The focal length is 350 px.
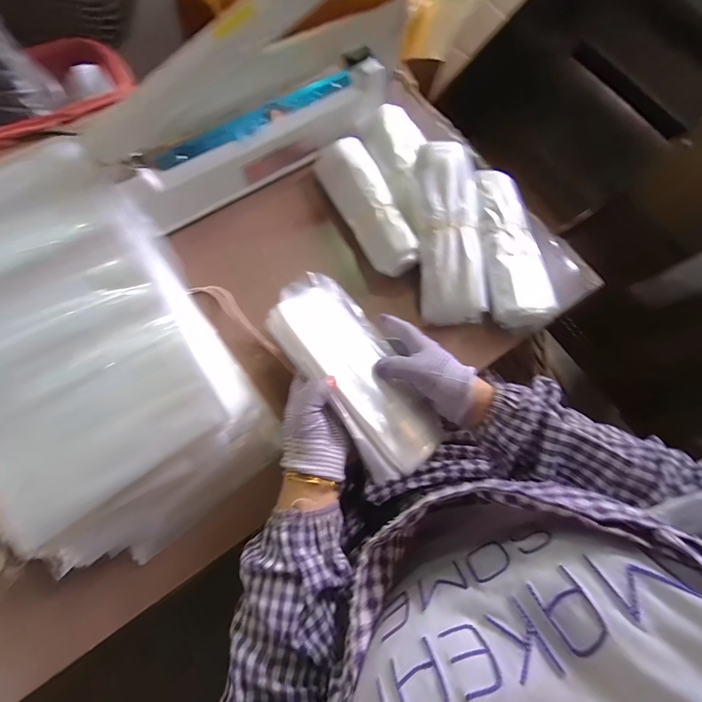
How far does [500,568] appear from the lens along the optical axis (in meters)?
0.207

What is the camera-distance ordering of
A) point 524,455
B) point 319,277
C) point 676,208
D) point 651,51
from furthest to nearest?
1. point 651,51
2. point 676,208
3. point 319,277
4. point 524,455

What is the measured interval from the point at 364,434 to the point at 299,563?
0.129 metres

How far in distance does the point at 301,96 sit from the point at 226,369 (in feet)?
1.268

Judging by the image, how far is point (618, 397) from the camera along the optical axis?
2.412 ft

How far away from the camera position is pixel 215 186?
1.572ft

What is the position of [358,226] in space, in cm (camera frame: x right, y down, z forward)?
(1.1, -17.3, 48.2)

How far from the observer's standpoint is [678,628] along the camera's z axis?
0.492 ft

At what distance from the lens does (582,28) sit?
0.612 m

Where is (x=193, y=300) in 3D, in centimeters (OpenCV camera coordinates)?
(-19.9, -6.4, 43.8)

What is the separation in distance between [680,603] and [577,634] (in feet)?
0.152

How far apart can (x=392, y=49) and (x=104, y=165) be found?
49.3 cm

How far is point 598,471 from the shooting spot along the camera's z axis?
0.306 meters

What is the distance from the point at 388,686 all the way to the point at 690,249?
0.730 metres

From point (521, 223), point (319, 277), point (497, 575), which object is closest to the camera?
point (497, 575)

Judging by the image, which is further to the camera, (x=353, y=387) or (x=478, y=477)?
(x=478, y=477)

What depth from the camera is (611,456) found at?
11.86 inches

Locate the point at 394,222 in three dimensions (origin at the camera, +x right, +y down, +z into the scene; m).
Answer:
(0.058, -0.171, 0.461)

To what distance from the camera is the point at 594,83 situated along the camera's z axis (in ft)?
2.033

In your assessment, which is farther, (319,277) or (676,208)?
(676,208)

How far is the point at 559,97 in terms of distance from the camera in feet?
2.155

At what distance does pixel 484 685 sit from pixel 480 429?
21.1 cm

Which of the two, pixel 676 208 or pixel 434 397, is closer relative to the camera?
pixel 434 397
